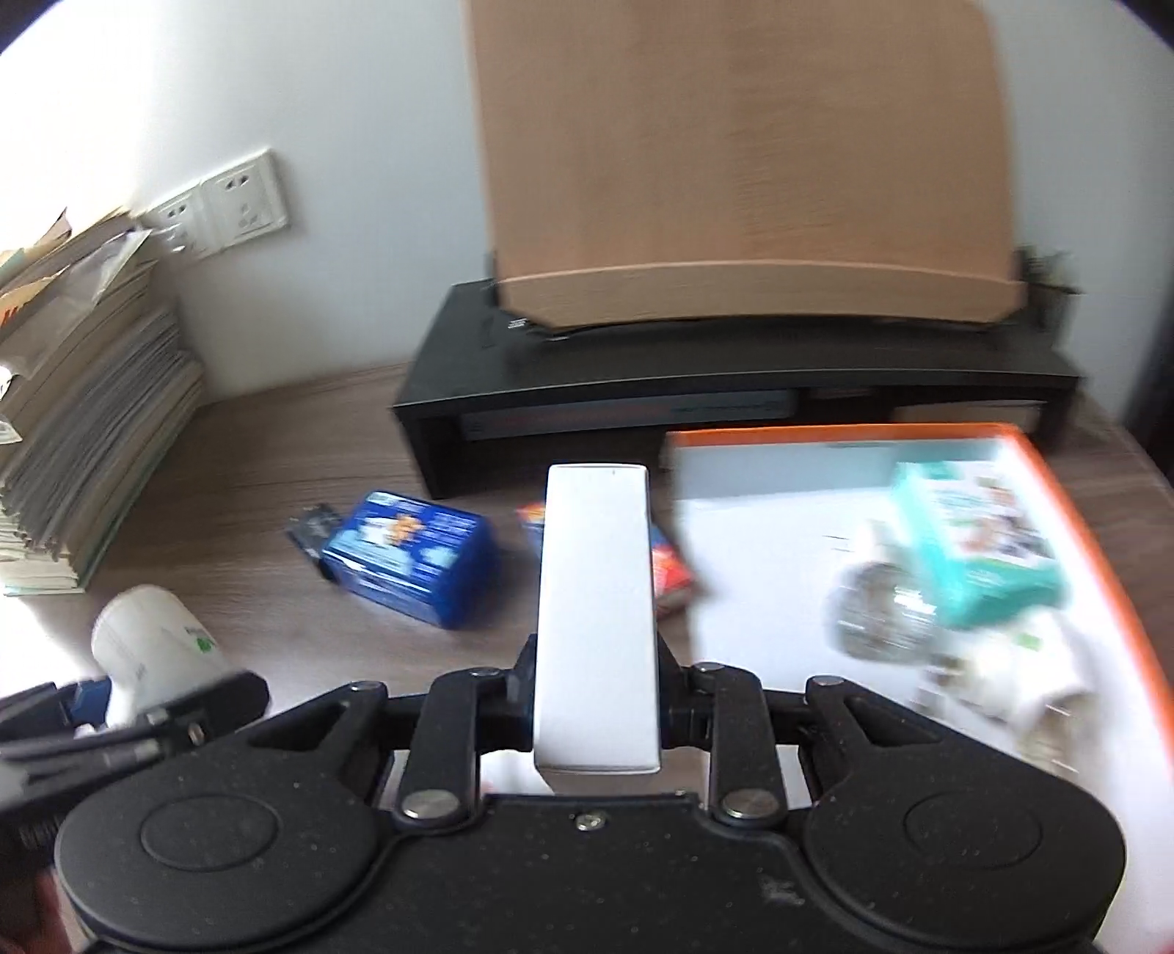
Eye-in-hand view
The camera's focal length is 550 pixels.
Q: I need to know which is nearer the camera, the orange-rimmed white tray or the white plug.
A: the white plug
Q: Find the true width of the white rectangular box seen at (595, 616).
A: about 2.3 centimeters
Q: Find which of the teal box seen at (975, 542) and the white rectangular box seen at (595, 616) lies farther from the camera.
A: the teal box
